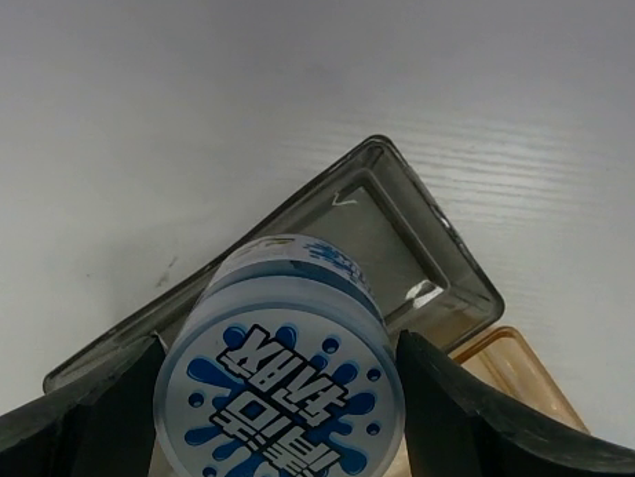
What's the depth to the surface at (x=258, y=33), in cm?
26 centimetres
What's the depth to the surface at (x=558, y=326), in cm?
26 centimetres
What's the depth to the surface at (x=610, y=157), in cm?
26 centimetres
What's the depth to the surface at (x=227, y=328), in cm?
12 centimetres
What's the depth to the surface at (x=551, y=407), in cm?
20 centimetres
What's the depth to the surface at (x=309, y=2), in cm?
26 centimetres
